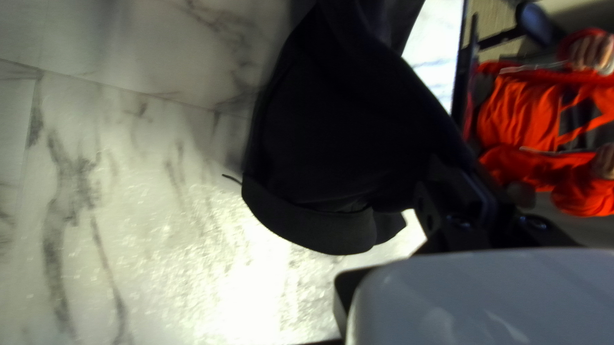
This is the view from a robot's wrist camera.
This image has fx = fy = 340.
What distance separates the spot at pixel (451, 292) from the camera? Answer: ~69 mm.
What distance separates the spot at pixel (562, 278) from the camera? Answer: ~71 mm.
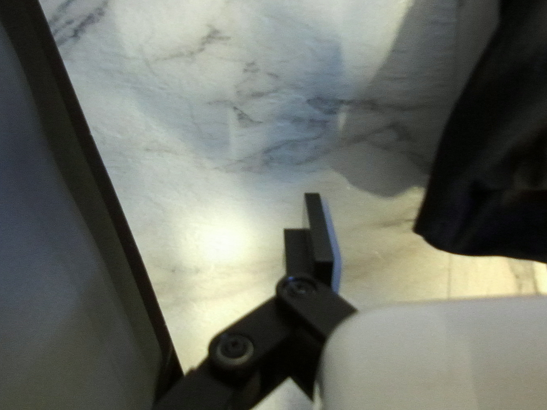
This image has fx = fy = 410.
What distance separates the spot at pixel (423, 109) from the camera? Answer: ~176 mm.
What distance separates the spot at pixel (310, 141) from the camera? Answer: ~181 mm.
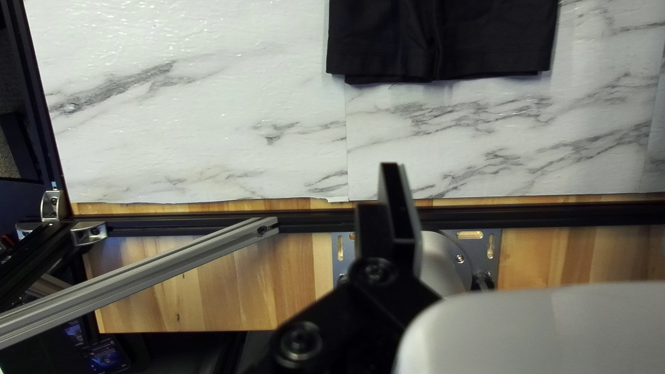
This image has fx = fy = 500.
What distance separates the spot at pixel (413, 261) from the camera? Answer: ~112 mm.
What distance separates the spot at pixel (426, 116) from the camera? Answer: ~506 mm.
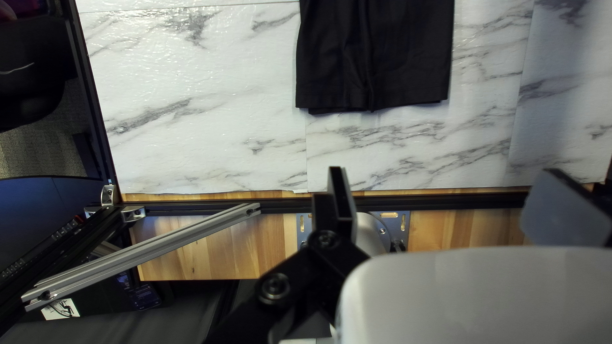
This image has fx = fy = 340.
What distance separates the spot at pixel (421, 233) from the camera? Answer: ~566 mm.
What distance separates the spot at pixel (296, 44) from the camera? Answer: ~466 mm.
